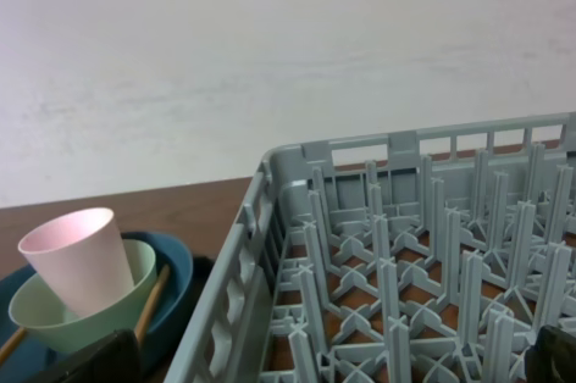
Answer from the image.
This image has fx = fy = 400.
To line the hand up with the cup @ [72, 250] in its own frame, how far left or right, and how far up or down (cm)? 20.5 centimeters left / 8.2 centimeters down
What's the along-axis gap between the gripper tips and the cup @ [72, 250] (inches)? ~7.9 inches
